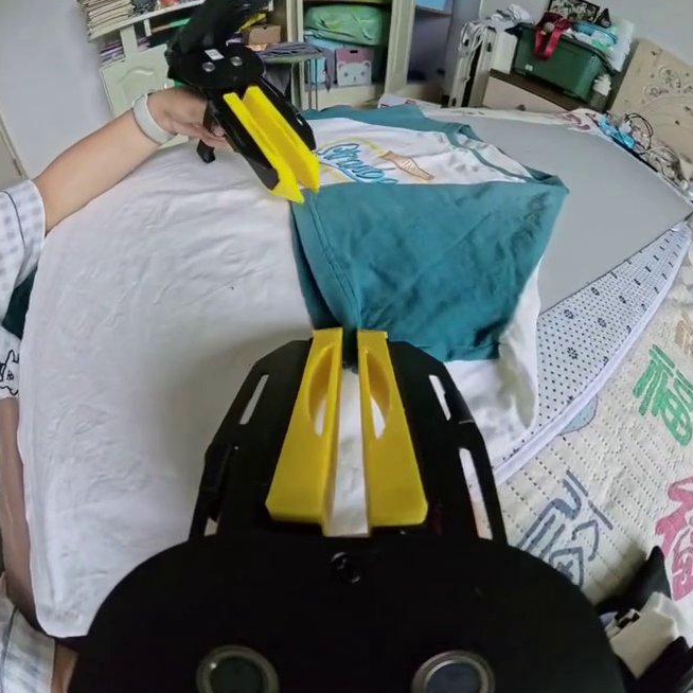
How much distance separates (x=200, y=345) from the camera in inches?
9.41

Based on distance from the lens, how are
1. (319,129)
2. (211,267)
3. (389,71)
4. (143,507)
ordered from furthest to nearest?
(389,71), (319,129), (211,267), (143,507)

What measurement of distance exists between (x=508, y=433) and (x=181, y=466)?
0.817 ft

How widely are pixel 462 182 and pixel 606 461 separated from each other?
41.3cm

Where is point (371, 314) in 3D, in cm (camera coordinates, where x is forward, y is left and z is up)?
(25.6, -2.2, 2.8)

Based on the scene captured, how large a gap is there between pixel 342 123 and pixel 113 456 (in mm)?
660

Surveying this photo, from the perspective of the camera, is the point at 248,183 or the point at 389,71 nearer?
the point at 248,183

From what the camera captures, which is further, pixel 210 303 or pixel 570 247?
pixel 570 247

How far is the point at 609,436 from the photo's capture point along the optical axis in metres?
0.216

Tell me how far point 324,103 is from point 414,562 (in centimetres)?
288.0

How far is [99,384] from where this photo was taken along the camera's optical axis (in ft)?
0.703

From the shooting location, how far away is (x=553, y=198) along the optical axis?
0.388m

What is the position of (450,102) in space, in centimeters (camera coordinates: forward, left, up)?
(188.6, -86.9, 202.0)

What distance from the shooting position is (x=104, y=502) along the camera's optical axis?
165mm

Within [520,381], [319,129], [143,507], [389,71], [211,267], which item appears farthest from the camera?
[389,71]

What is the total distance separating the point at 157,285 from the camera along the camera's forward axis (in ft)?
0.894

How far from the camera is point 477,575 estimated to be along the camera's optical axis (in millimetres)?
42

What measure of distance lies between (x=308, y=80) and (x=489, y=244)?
2.495 meters

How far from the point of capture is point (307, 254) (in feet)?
0.939

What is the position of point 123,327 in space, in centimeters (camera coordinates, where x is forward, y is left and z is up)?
(24.5, 21.9, 1.6)

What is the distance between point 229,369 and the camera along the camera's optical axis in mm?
230

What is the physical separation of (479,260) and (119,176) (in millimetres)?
572

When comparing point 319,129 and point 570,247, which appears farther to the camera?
point 319,129
